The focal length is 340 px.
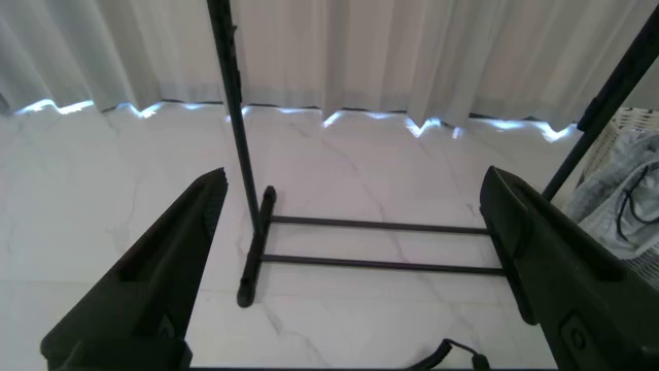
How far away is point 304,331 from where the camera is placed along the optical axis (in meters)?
0.78

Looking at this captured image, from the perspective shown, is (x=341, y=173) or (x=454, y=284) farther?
(x=341, y=173)

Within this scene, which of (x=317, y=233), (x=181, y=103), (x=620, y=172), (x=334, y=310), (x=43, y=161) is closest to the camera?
(x=620, y=172)

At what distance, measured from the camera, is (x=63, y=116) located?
1.37 meters

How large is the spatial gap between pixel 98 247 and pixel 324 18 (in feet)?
3.39

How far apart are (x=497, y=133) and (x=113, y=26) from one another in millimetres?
1588

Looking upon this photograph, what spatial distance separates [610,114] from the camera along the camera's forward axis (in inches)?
24.80

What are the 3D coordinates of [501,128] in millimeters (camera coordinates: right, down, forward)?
(764, -259, 1476)

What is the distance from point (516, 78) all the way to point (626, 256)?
39.15 inches

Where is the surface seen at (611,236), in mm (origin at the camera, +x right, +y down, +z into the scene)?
(486, 86, 574)

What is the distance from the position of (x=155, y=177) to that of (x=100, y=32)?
24.62 inches

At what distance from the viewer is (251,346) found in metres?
0.75

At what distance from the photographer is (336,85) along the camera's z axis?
4.520ft

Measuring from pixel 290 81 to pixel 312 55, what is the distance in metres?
0.15

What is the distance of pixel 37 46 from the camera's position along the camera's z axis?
1.25 m

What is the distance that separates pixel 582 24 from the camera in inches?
47.31

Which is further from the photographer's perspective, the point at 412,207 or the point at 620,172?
the point at 412,207

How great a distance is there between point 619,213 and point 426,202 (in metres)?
0.57

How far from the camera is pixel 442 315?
32.49 inches

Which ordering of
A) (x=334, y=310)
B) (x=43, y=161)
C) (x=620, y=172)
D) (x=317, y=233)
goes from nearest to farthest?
(x=620, y=172) → (x=334, y=310) → (x=317, y=233) → (x=43, y=161)

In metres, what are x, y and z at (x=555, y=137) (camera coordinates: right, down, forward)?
(0.979, -0.213, 1.440)

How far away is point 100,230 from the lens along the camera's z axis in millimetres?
963

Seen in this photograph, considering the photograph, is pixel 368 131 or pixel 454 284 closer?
pixel 454 284
